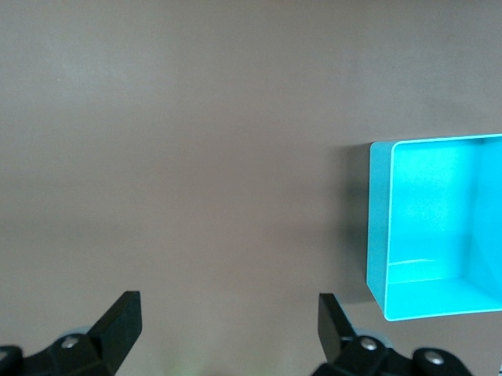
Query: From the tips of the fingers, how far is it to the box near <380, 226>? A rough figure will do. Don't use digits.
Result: four hundred forty-two millimetres
